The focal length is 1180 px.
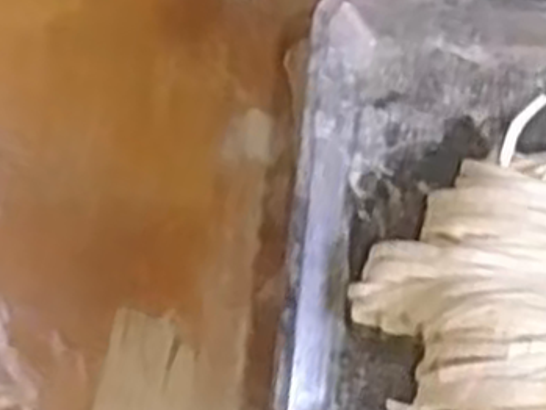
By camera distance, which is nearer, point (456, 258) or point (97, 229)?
point (456, 258)

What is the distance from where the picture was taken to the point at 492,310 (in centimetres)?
52.6

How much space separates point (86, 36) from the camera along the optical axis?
72.3cm

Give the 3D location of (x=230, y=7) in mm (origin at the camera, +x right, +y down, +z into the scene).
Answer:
(-25, -119, 718)

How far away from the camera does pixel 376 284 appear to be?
21.84 inches

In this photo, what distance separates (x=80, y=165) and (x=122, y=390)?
13.8 cm

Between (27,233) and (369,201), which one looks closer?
(369,201)

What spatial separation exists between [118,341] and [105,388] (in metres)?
0.03

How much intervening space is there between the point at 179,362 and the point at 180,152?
4.96 inches

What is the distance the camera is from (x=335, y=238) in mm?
573

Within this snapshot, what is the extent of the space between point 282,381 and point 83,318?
154 mm

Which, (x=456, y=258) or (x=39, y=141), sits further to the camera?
(x=39, y=141)

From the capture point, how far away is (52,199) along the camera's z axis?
2.253 feet

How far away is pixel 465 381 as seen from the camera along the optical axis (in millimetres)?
519

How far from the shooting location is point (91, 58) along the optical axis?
71.8cm

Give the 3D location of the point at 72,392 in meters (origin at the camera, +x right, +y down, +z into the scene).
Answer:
(-0.106, 0.100, 0.640)

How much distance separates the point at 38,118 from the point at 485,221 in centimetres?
28.9

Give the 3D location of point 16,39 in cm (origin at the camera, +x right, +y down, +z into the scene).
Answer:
(-15.1, -9.8, 72.4)

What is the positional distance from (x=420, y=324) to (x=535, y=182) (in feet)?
0.29

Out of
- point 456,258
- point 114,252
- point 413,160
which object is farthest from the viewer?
point 114,252

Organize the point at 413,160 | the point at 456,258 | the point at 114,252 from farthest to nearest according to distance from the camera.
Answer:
1. the point at 114,252
2. the point at 413,160
3. the point at 456,258

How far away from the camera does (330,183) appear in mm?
581

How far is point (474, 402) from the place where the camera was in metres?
0.52
